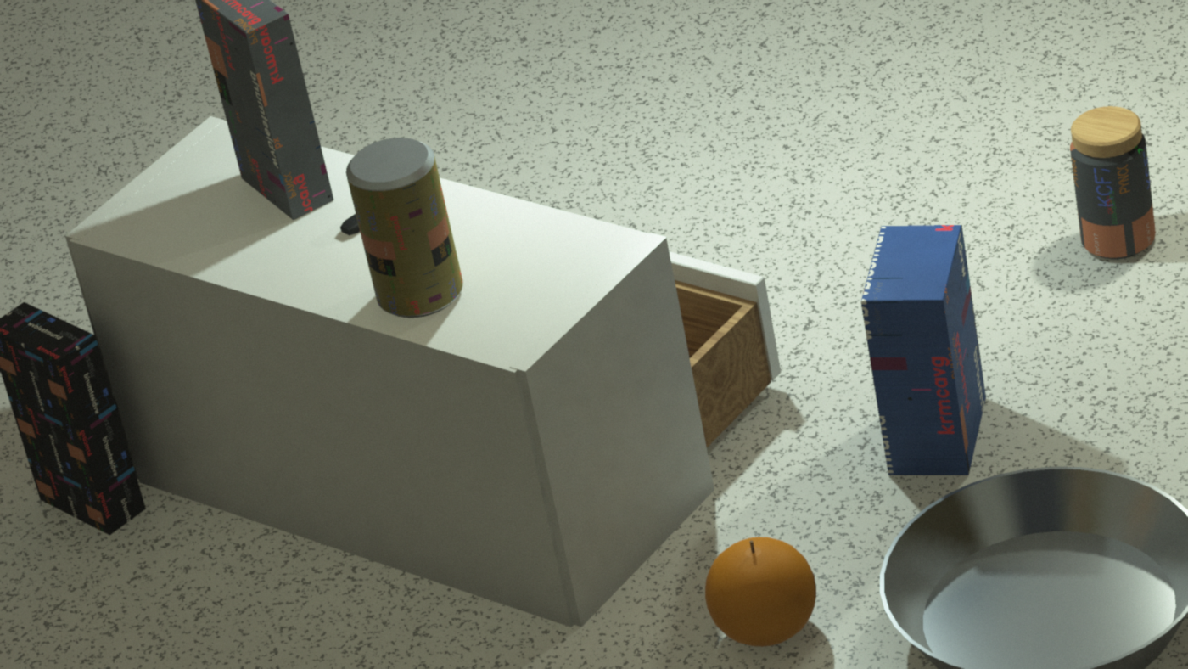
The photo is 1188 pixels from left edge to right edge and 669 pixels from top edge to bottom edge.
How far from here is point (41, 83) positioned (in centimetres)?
389.7

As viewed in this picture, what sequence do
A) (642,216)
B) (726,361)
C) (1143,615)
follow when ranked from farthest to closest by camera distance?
1. (642,216)
2. (726,361)
3. (1143,615)

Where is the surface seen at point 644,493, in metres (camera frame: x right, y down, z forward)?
(0.039, 0.121, 3.133)

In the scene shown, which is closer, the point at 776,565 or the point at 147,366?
the point at 776,565

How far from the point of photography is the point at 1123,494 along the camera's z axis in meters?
3.07

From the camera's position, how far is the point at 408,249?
300.5cm

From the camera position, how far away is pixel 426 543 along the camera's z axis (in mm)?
3157

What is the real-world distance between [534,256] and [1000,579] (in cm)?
42.4

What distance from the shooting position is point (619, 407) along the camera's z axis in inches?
121.12

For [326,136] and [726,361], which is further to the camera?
[326,136]

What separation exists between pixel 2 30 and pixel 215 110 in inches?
12.07

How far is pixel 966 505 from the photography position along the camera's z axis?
3.09 m

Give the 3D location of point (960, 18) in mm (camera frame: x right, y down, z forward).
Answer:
(331, -286, 3717)

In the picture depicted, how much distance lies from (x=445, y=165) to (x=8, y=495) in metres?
0.54

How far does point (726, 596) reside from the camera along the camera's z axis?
3.01m

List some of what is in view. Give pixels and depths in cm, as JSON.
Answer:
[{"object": "box", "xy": [924, 350], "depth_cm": 311.0}]

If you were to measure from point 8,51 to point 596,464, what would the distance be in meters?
1.12

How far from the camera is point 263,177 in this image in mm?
3195
